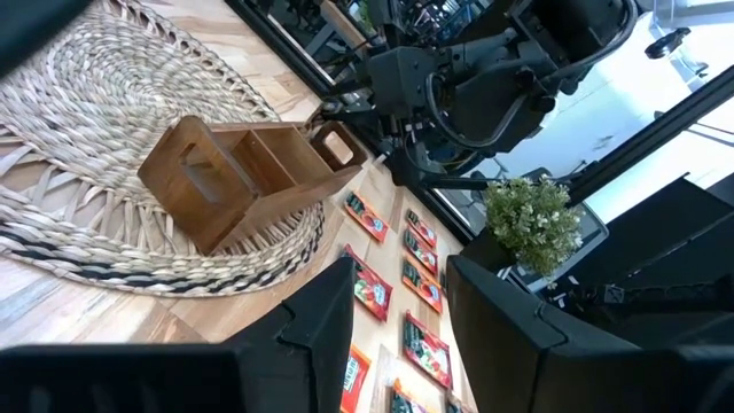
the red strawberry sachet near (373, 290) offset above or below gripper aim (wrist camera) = down by 16.3 centimeters
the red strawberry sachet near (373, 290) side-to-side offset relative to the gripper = left by 0.7 centimeters
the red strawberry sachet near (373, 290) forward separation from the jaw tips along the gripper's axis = 25.0 centimeters
